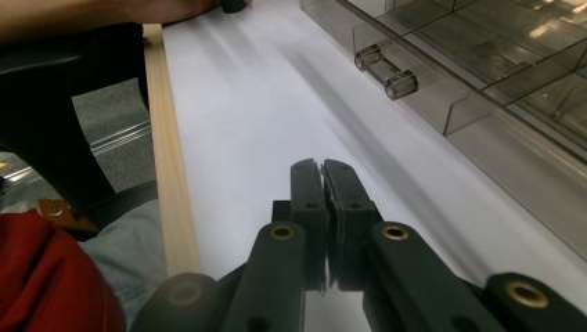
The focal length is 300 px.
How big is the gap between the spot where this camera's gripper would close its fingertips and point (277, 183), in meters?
0.053

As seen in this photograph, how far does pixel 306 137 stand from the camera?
0.592 feet

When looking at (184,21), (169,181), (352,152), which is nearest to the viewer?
(352,152)

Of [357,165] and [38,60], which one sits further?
[38,60]

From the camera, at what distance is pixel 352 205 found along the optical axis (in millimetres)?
77

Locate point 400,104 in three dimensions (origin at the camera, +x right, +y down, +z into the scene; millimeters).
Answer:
(67, -38, 186)

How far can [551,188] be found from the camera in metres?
0.135

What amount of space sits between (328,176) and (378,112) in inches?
4.12

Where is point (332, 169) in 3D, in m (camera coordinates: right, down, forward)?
(0.013, 0.001, 0.097)

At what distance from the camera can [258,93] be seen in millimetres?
214

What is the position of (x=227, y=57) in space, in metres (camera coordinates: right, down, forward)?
(-0.055, -0.091, 0.252)

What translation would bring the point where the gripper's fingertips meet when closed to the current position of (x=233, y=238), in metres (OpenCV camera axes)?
(-0.038, 0.029, 0.034)

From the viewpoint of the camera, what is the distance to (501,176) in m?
0.143

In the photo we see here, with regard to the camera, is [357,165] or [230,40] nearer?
[357,165]

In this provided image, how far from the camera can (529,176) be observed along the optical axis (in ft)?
0.462

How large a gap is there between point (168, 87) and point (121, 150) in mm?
1154

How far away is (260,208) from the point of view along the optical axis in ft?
0.507

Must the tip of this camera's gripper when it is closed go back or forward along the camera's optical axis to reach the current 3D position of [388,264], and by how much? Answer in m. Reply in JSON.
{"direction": "back", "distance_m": 0.053}

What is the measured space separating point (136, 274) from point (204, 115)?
6.21 inches

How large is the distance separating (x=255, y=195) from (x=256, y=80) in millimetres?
102

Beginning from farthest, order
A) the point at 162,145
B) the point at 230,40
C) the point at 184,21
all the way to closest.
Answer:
the point at 184,21
the point at 230,40
the point at 162,145

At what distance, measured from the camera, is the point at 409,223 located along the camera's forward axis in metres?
0.137

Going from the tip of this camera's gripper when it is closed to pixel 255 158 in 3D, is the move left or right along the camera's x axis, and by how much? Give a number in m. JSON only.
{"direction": "left", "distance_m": 0.031}

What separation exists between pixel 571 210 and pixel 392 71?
9.7cm

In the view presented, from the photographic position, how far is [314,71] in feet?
0.722

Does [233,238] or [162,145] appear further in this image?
[162,145]

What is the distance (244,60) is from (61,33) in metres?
0.210
